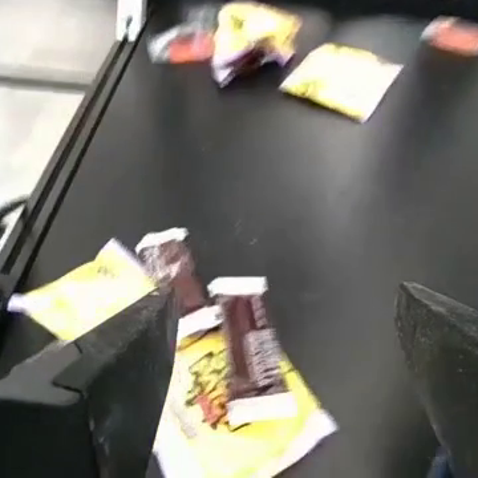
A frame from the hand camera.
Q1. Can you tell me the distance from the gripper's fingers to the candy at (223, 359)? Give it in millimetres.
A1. Something like 115 millimeters.

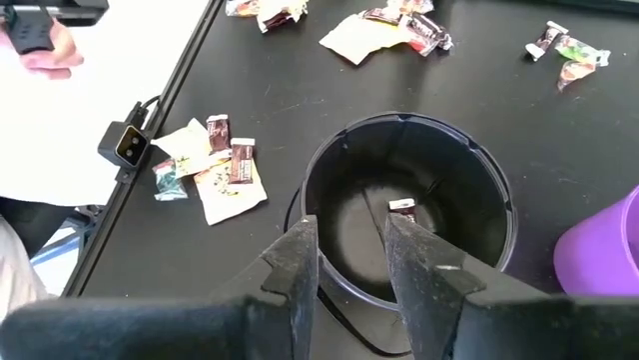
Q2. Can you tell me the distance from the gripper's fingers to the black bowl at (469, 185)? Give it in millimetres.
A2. Something like 257 millimeters.

